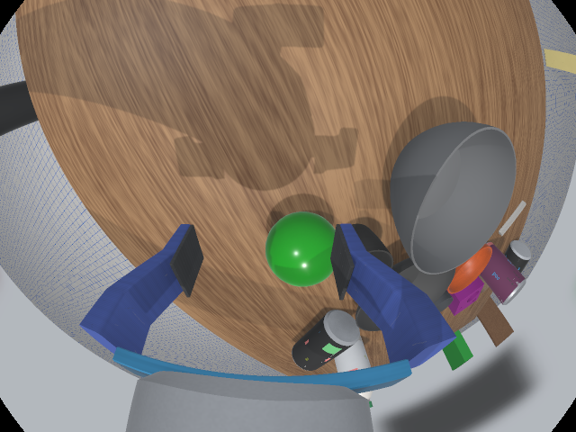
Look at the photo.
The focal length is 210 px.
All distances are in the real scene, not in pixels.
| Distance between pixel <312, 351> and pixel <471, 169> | 33.5 cm |
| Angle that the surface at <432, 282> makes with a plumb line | 49° |
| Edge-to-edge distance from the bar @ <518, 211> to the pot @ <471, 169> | 22.7 cm |
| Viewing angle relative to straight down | 33° |
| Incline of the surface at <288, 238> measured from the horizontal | 64° |
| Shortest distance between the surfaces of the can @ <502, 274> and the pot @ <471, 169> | 18.5 cm |
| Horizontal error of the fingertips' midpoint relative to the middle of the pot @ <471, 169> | 17.9 cm |
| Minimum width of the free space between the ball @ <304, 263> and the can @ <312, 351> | 12.6 cm |
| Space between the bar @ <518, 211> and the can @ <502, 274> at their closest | 2.6 cm |
